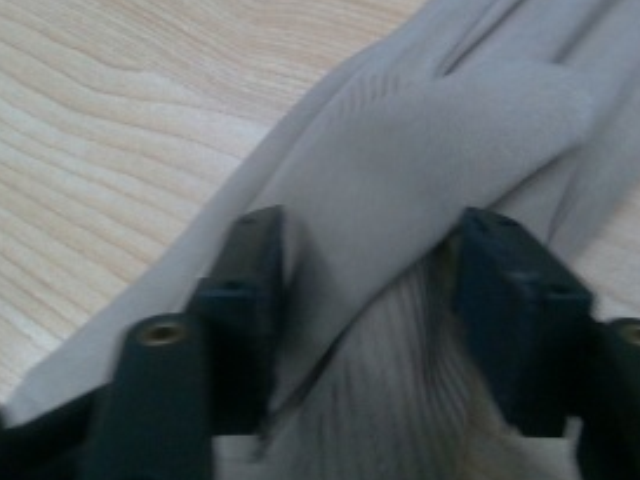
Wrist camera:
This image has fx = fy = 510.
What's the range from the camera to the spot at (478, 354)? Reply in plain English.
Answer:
Judging by eye, the spot at (478, 354) is 8.4 cm from the camera.
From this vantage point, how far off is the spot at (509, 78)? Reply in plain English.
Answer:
The camera is separated from the spot at (509, 78) by 11.0 cm.
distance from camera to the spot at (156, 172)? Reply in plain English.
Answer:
Judging by eye, the spot at (156, 172) is 14.0 cm from the camera.
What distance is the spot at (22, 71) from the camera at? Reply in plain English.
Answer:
From the viewpoint of this photo, the spot at (22, 71) is 16.3 cm away.
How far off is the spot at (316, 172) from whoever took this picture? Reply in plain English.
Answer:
The spot at (316, 172) sits 10.7 cm from the camera.
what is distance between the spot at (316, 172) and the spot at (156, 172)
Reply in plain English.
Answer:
The distance from the spot at (316, 172) to the spot at (156, 172) is 5.6 cm.
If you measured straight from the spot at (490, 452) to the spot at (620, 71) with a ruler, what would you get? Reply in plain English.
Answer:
The spot at (490, 452) and the spot at (620, 71) are 9.0 cm apart.
